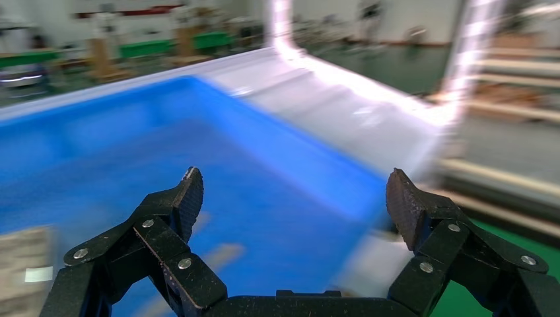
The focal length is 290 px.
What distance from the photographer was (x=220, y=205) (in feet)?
1.037

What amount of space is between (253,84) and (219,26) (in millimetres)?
3210

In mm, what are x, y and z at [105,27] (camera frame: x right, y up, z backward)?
(-1876, 1441, -3046)

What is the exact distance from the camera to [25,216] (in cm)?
27.9

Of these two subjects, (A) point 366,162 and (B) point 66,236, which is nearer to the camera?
(B) point 66,236

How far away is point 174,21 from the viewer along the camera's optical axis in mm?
3170

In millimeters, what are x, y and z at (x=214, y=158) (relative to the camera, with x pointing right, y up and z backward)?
(-87, 4, -380)

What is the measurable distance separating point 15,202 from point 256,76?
0.528m

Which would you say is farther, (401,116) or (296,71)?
(296,71)

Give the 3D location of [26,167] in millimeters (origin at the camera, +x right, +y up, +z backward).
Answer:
(-287, -6, -322)

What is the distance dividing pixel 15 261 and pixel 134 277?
0.208 meters

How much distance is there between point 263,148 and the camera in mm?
390

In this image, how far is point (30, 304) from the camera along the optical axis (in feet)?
0.668

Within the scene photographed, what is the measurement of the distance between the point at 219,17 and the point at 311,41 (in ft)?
5.157

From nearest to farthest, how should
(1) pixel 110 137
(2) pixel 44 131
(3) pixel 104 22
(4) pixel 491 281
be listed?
(4) pixel 491 281
(2) pixel 44 131
(1) pixel 110 137
(3) pixel 104 22

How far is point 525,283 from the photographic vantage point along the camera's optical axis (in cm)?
8.0

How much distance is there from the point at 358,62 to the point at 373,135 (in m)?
3.889

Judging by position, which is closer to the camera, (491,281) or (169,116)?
(491,281)

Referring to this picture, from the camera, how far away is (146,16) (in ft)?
10.144

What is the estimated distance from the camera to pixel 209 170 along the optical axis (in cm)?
36.0

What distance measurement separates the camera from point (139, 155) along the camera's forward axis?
368mm

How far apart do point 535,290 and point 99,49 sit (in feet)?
9.965

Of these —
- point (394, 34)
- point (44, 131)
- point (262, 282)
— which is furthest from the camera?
point (394, 34)
